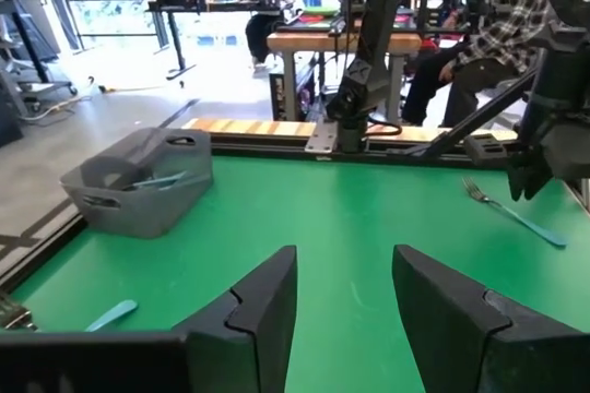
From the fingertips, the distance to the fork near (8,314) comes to 44 cm.
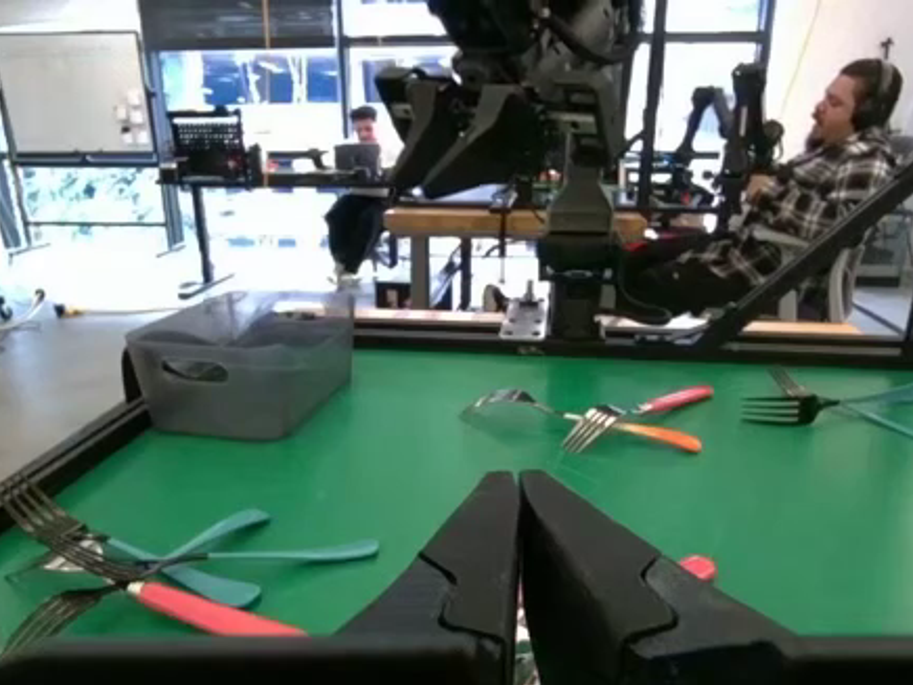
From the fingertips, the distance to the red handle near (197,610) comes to 28 cm.
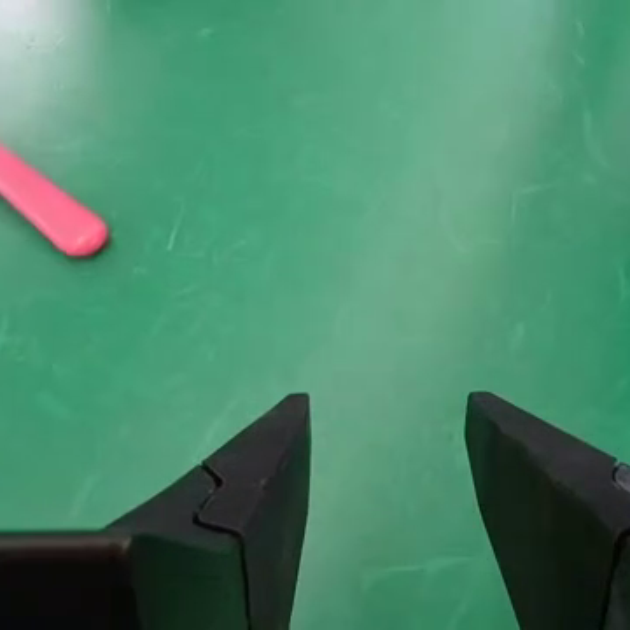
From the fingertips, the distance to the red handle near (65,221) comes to 17 cm.
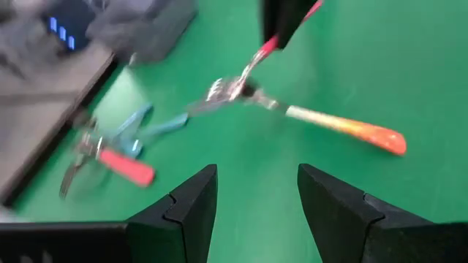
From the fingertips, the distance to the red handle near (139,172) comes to 22 cm.
